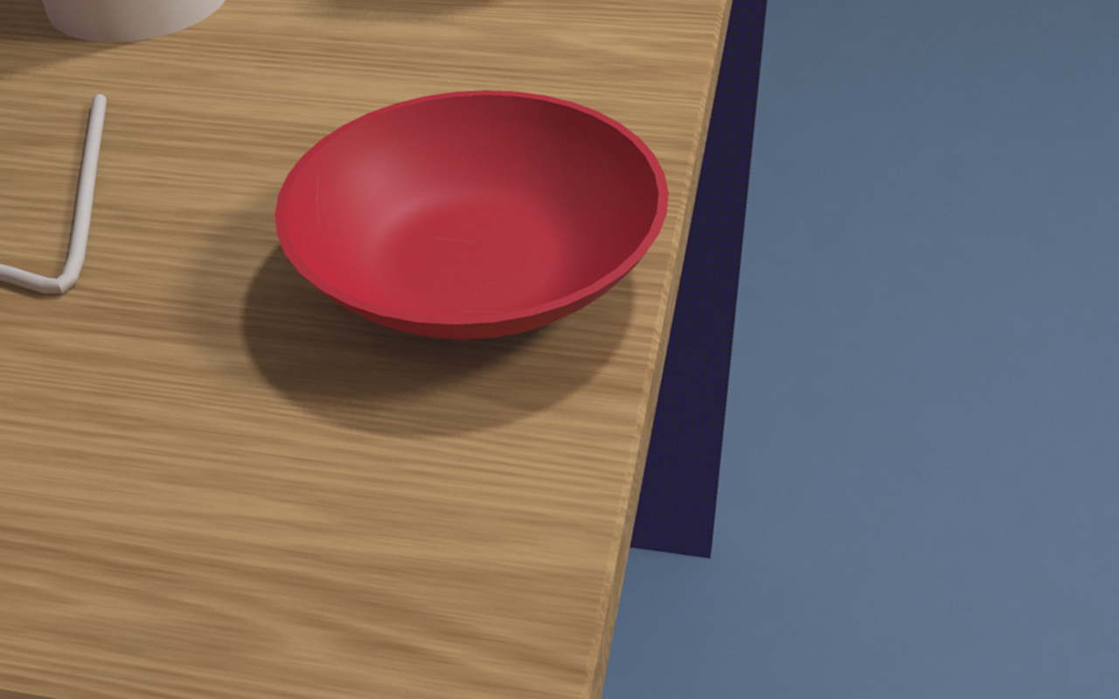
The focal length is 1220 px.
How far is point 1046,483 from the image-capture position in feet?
4.561

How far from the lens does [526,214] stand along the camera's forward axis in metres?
0.398

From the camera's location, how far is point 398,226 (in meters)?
0.395

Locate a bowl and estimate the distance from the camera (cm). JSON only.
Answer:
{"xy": [472, 211], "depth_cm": 40.0}

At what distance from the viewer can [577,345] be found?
358 mm

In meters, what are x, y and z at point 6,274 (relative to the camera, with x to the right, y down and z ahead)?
(-0.173, -0.023, 0.381)

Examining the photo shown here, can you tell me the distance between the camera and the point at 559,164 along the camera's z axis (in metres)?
0.402

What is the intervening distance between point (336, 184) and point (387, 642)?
0.162 meters

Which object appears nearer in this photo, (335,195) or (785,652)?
(335,195)

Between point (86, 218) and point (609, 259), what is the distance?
0.573 feet

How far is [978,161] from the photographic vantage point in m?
1.857

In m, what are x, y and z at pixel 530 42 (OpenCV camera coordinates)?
(-0.012, -0.123, 0.488)

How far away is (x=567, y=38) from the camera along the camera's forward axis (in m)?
0.490

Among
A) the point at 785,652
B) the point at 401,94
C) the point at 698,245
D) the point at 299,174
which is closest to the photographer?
the point at 299,174

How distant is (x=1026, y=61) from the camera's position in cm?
206.6

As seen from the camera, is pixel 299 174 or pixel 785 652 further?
pixel 785 652

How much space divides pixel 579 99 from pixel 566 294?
0.391 ft

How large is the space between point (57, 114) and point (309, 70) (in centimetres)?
9.5
